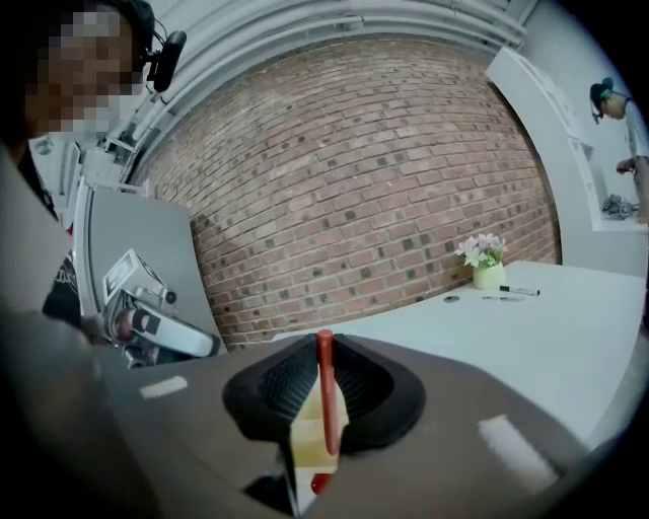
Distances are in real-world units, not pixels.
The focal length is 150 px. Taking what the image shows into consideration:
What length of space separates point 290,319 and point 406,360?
0.670m

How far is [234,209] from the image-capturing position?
675 millimetres

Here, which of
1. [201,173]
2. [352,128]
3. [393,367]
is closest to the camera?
[393,367]

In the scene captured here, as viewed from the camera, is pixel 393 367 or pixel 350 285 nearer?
pixel 393 367

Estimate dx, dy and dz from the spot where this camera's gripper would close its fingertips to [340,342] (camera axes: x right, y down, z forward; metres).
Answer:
(0.018, 0.004, -0.010)

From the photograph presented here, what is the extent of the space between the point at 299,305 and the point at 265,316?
0.637 feet

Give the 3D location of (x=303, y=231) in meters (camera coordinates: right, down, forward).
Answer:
(-0.084, -0.111, 0.624)

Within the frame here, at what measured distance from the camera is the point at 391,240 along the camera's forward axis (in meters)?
0.567

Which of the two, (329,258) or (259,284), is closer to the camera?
(329,258)

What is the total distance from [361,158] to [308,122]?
1.068 ft

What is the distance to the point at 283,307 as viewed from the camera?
66.5 cm

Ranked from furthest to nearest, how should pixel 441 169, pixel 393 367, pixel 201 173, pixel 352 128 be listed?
1. pixel 201 173
2. pixel 352 128
3. pixel 441 169
4. pixel 393 367

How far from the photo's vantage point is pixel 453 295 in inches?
18.42

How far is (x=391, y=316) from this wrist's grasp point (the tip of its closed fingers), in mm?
507

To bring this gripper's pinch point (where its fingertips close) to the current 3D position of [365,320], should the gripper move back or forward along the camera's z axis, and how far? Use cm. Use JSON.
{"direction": "forward", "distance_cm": 45.1}

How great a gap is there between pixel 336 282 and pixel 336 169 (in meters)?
0.466

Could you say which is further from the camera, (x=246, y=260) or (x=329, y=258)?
(x=246, y=260)

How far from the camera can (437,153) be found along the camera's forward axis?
50.4 centimetres

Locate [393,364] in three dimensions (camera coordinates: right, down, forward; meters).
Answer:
(0.034, 0.052, 0.062)

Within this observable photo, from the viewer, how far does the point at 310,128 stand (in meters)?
0.585

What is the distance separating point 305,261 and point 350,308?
0.271 metres

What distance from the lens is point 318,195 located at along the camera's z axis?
0.603 m

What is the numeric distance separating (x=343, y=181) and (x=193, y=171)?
3.099 feet

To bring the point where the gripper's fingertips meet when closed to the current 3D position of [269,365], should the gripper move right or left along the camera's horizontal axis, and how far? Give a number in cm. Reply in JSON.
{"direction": "left", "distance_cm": 2.0}

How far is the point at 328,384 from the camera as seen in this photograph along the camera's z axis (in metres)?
0.096

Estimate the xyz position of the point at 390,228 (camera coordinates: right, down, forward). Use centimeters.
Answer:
(26.0, -11.7, 56.5)

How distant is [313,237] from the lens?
0.618m
